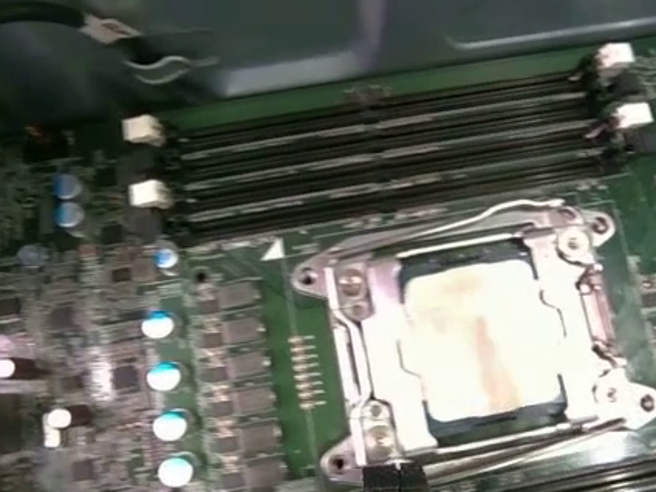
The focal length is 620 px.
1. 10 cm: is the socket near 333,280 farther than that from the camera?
Yes
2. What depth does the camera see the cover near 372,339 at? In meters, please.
Around 0.180 m.
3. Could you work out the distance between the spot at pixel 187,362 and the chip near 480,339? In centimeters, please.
Roughly 8.6 cm in a straight line.
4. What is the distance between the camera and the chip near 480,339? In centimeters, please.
Close to 17.7 cm.
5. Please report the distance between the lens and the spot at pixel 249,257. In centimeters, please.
19.1 cm or so.
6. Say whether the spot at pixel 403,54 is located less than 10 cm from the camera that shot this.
No
